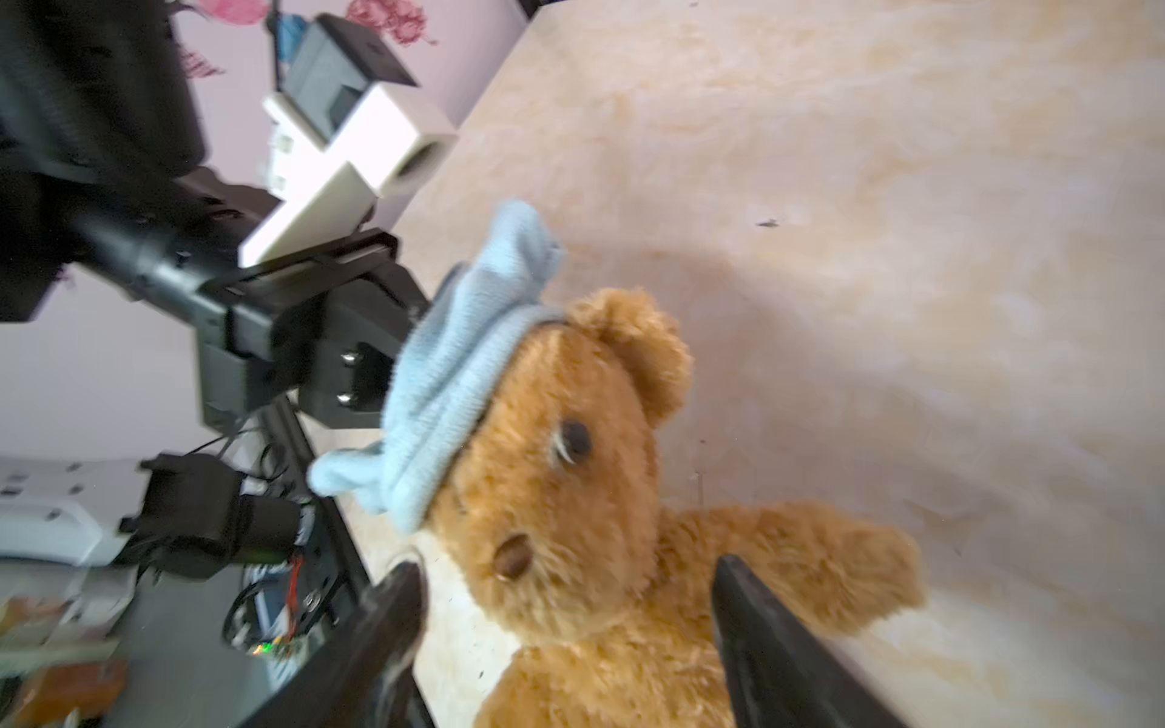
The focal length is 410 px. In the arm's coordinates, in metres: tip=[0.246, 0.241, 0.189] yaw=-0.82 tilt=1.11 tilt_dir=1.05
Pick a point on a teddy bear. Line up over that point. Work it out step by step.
Teddy bear: at (588, 567)
Spot straight below the gripper: (668, 591)
Offset right in the picture ≈ -0.012 m
Offset up in the picture ≈ 0.006 m
Picture right, in the arm's axes = (cos(yaw), sin(yaw)) = (cos(-0.82), sin(-0.82)) = (0.682, -0.731)
Picture up, in the arm's axes = (-sin(yaw), cos(yaw)) = (0.731, 0.682)
Move = offset right × picture right + offset up × picture up = -0.012 × (0.682, -0.731) + 0.006 × (0.731, 0.682) = (-0.004, 0.013) m
New position = tip + move = (0.246, 0.241) + (-0.004, 0.013) = (0.242, 0.254) m
Length of the move = √((-0.004)² + 0.013²) = 0.014 m
Lined up before moving (within 0.02 m)? 0.014 < 0.02, so yes
